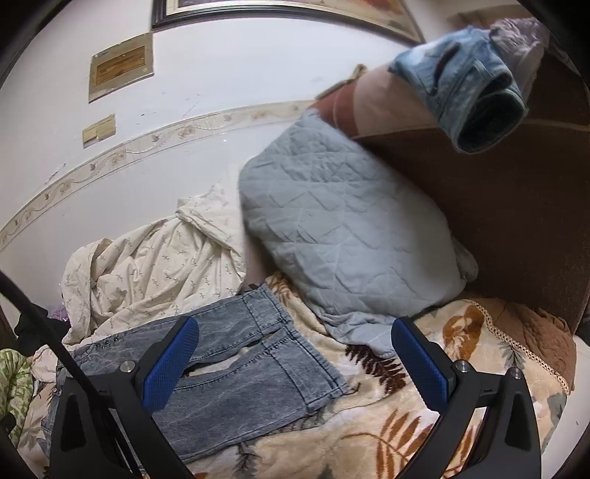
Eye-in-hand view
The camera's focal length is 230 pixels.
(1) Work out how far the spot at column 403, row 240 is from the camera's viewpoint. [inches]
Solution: Approx. 15.4 inches
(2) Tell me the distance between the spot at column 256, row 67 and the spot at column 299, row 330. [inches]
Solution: Approx. 40.4 inches
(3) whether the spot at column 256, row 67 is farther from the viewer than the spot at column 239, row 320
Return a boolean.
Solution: True
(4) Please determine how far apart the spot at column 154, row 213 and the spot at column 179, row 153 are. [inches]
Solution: Approx. 9.8 inches
